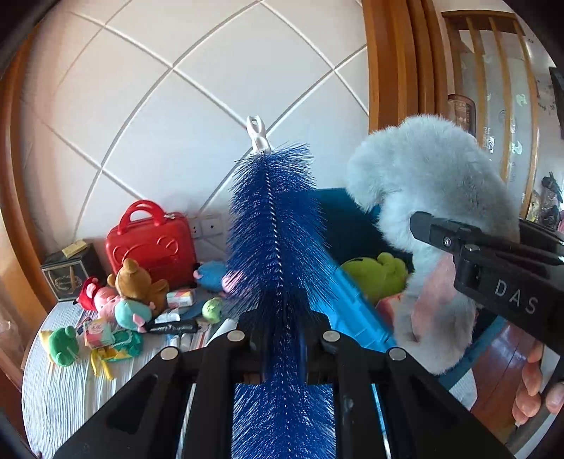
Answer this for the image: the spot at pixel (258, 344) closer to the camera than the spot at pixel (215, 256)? Yes
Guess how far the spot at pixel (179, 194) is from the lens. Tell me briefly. About 683 mm.
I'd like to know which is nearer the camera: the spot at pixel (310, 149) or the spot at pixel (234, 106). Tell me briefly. Going with the spot at pixel (234, 106).
